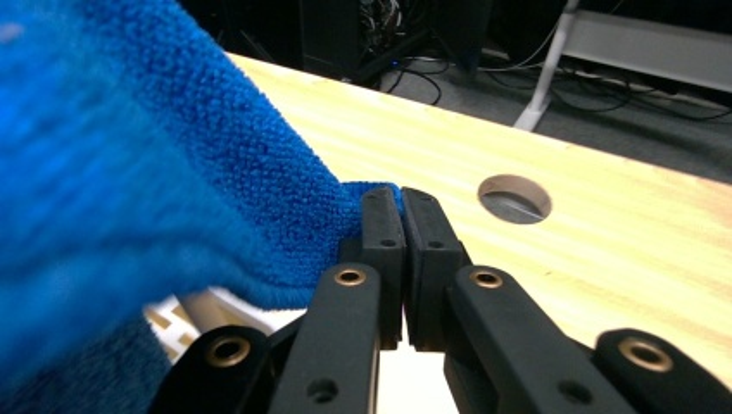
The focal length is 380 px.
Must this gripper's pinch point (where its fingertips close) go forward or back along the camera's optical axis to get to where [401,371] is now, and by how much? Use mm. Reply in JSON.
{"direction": "forward", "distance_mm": 68}

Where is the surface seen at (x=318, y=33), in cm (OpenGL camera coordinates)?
(-17.8, 65.8, -142.1)

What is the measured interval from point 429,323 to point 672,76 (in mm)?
1525

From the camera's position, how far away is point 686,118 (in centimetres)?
144.3

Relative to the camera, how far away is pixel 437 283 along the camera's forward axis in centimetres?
7.8

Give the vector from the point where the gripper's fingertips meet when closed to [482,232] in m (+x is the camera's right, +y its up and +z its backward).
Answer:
(0.066, -0.010, -0.128)

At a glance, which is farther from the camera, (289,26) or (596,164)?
(289,26)

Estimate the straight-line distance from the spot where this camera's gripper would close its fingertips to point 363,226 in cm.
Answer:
2.8

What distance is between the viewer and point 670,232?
0.778 feet

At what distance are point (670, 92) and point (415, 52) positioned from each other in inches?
43.04

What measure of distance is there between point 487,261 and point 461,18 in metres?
1.454

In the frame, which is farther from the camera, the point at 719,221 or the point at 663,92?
the point at 663,92

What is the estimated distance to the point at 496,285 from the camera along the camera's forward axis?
68mm

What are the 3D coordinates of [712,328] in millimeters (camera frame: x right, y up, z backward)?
(178, -63, -192)

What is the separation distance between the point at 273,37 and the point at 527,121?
99.8 centimetres

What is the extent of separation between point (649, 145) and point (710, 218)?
1.359 m

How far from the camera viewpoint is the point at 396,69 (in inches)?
68.92

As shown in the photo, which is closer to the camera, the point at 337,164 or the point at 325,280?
the point at 325,280

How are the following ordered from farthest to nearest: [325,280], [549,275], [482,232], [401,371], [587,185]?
[587,185] > [482,232] > [549,275] > [401,371] > [325,280]

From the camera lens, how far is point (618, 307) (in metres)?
0.201

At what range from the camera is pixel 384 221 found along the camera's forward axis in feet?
0.291

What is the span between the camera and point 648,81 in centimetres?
155.6

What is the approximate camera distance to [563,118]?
1453mm

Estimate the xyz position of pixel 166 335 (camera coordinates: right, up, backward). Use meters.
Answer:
(-0.098, -0.063, -0.183)

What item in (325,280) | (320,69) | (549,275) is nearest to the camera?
(325,280)

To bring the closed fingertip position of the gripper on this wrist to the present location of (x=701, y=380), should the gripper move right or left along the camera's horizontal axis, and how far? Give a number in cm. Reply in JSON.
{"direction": "right", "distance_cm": 3.7}

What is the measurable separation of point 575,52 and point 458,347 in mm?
1510
